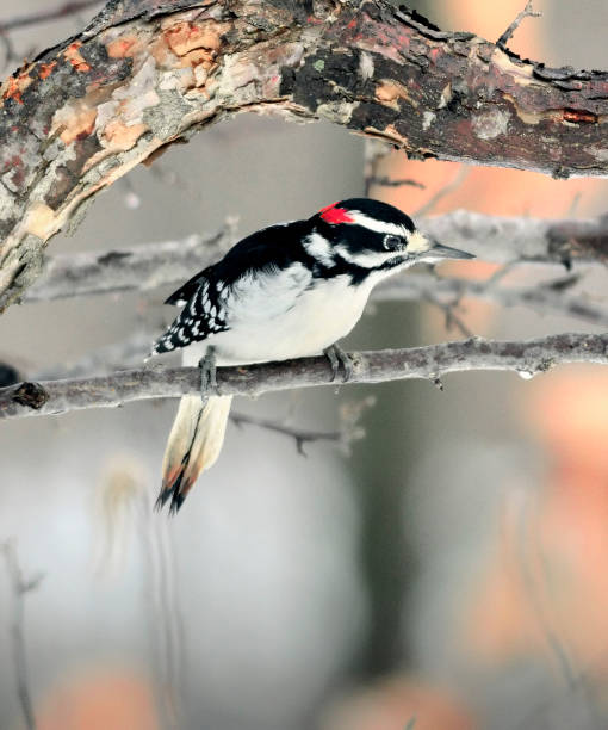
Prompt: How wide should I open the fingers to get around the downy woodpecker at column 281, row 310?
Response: 6.6 centimeters

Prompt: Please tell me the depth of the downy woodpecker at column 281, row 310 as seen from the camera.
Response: 52.6 centimeters

